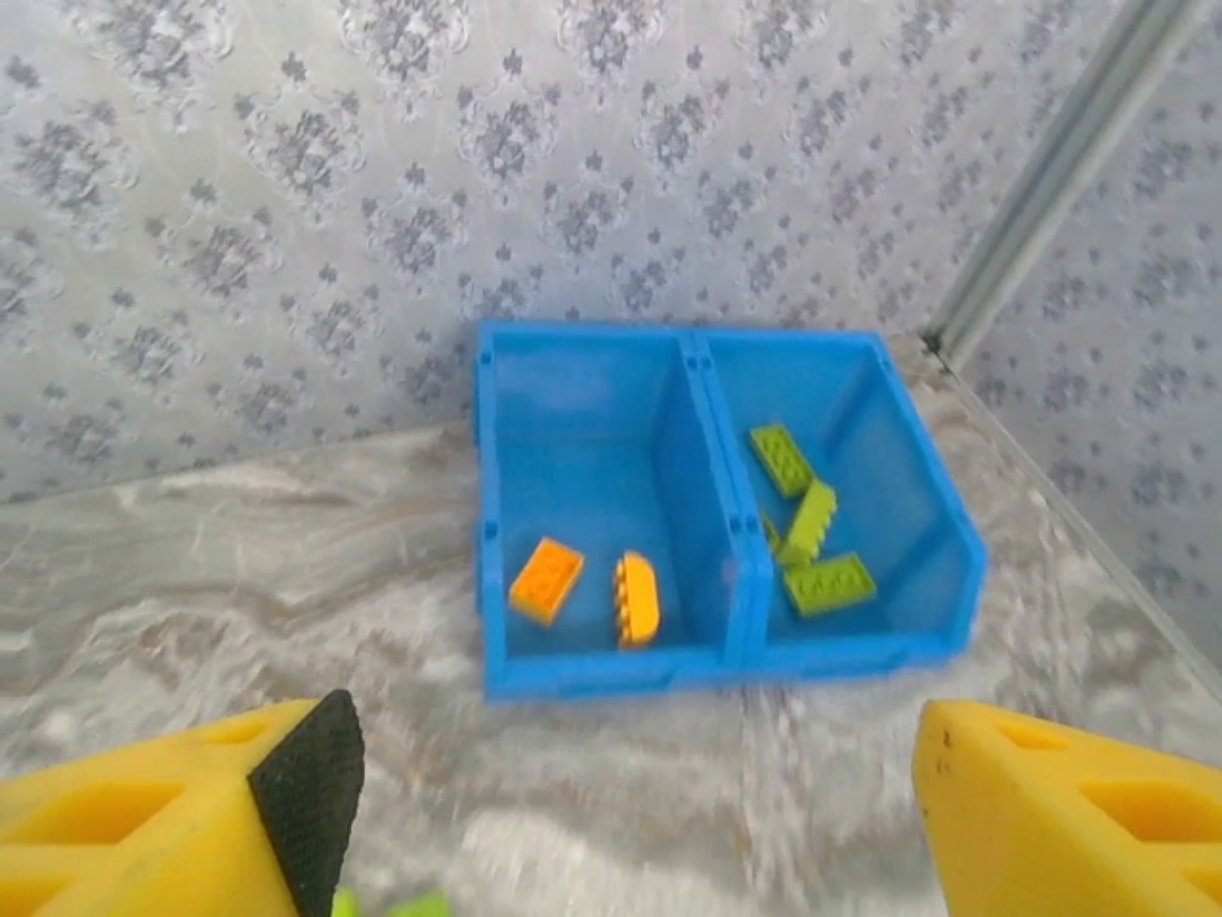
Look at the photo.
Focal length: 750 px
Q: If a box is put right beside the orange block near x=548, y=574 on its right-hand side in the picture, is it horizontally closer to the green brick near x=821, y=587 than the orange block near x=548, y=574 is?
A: yes
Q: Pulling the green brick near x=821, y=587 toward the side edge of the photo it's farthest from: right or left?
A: left
